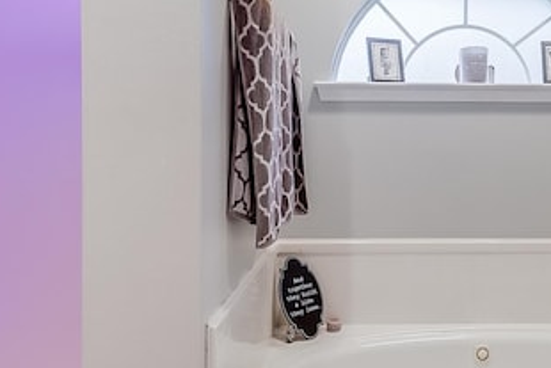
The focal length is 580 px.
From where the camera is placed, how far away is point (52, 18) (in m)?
1.77

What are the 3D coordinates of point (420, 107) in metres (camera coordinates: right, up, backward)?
(0.55, 0.29, -2.11)

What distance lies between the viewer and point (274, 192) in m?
1.35

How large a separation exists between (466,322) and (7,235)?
5.09 feet

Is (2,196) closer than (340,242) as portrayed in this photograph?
Yes

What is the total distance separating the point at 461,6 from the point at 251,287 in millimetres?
1425

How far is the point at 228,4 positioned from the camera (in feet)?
4.35

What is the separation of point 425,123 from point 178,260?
1324 mm

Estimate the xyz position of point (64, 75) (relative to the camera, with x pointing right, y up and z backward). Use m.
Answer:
(-0.60, 0.32, -1.79)

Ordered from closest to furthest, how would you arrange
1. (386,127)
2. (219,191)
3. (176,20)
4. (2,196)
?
(176,20) → (219,191) → (2,196) → (386,127)

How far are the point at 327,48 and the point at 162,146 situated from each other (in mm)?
1235

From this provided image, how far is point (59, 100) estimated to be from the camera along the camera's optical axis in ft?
5.89

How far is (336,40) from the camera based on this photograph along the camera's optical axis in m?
2.15

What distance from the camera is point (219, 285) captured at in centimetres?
126

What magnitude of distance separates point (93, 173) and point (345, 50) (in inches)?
55.9

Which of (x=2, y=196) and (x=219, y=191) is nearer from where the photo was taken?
(x=219, y=191)

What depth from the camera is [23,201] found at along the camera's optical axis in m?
1.81

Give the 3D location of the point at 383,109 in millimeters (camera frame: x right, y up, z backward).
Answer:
(406, 279, -2127)

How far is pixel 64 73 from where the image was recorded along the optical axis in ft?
5.86

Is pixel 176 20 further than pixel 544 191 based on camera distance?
No

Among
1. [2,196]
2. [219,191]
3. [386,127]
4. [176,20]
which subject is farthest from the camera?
[386,127]

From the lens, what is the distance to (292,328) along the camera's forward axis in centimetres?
201

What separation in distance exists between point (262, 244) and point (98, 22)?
561mm
